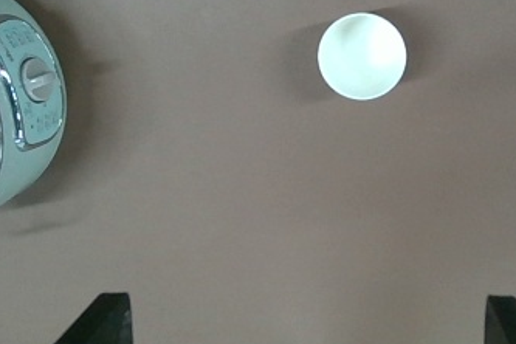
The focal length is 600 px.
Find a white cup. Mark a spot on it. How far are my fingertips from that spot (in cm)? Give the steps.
Where the fingertips would meet: at (308, 328), depth ≈ 16.4 cm
White cup: at (363, 48), depth ≈ 58.7 cm
Forward = object depth − fingertip depth = 58.7 − 16.4 = 42.3 cm
Right of the fingertips ≈ 2.7 cm
Down from the fingertips ≈ -11.3 cm
Straight-line distance = √(forward² + right² + down²) = √(42.3² + 2.7² + (-11.3)²) = 43.9 cm
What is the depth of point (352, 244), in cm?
66.5
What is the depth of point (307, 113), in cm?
62.8
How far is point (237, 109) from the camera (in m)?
0.628
